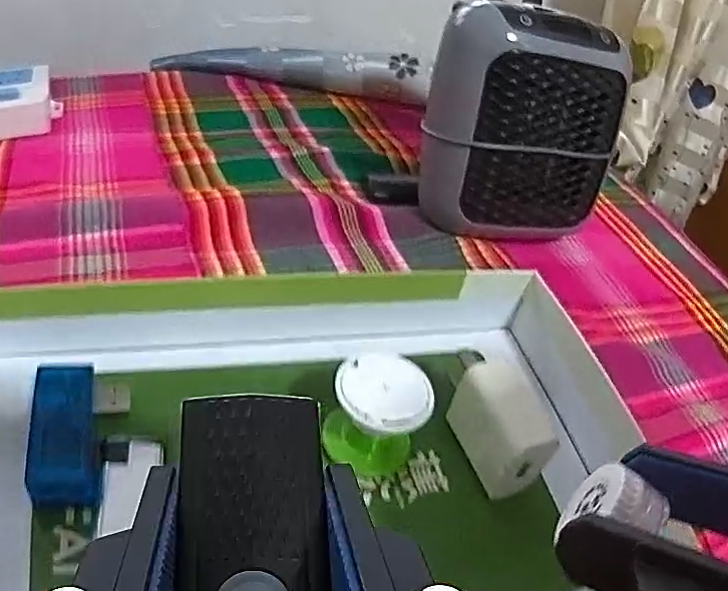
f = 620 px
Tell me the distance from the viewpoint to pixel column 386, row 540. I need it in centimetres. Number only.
9.6

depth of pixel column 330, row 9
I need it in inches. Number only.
24.9

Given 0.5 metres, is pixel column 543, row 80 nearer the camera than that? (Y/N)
Y

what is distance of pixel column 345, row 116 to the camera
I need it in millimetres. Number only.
461

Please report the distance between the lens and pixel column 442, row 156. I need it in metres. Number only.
0.316

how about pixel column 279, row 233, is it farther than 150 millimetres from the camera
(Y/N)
Y

